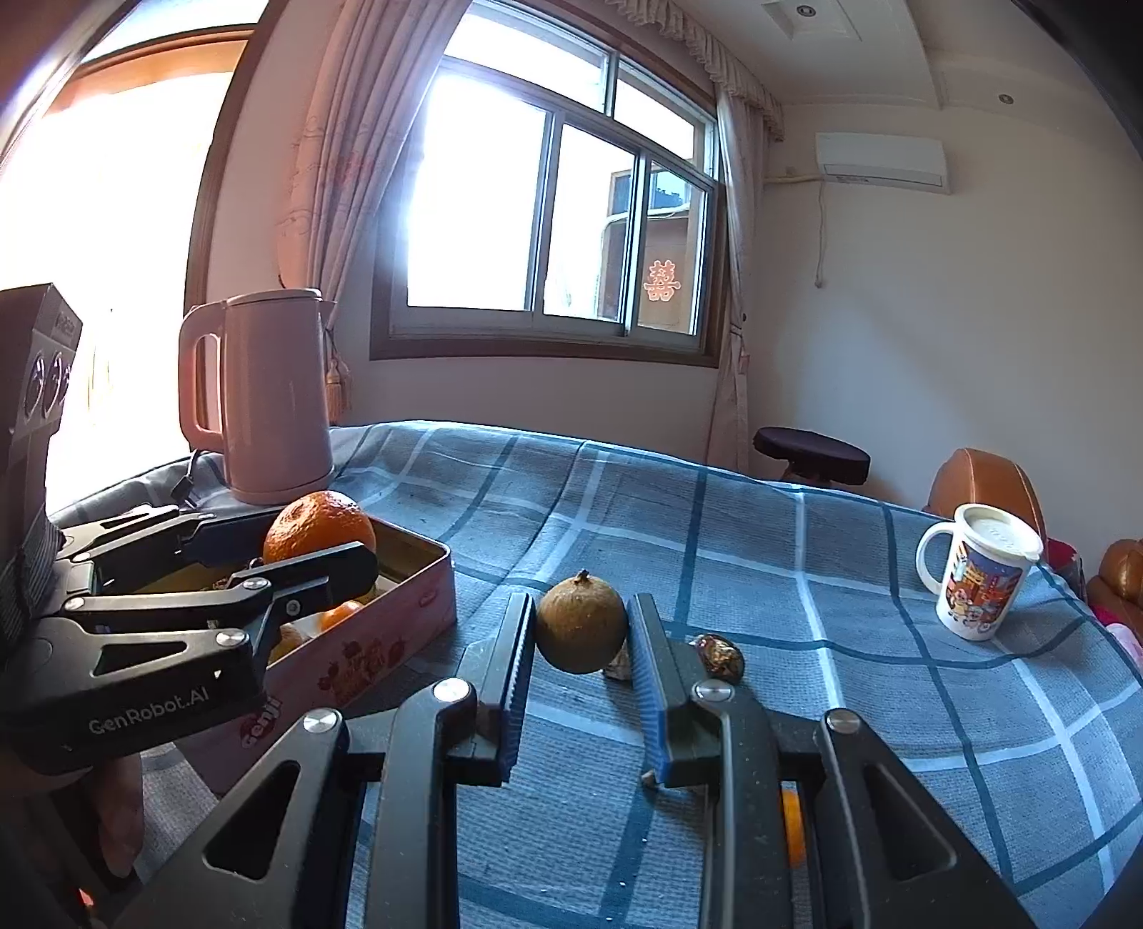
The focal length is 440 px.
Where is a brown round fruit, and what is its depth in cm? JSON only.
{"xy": [580, 622], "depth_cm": 10.9}
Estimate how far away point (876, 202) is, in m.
1.583
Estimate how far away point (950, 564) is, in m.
0.280
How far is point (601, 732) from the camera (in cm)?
19.5
